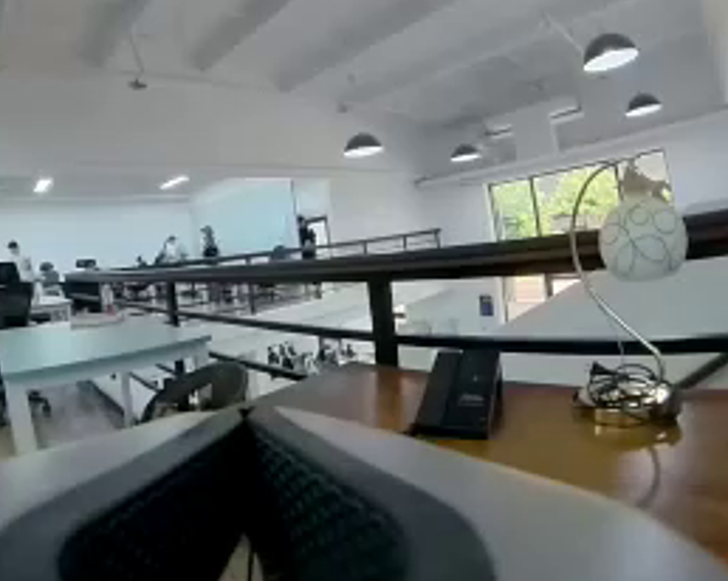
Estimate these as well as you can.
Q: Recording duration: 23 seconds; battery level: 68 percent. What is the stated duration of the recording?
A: 23 seconds
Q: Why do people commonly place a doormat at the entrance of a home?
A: A doormat allows people to wipe dirt and moisture from their shoes before entering.
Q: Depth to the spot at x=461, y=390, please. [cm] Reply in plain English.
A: That's 80 cm.
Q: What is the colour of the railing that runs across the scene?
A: Black
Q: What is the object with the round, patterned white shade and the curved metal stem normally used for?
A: It is normally used to provide light.
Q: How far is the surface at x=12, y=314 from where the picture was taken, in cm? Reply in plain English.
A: Approximately 259 cm.
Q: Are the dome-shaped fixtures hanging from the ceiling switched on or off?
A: Switched on
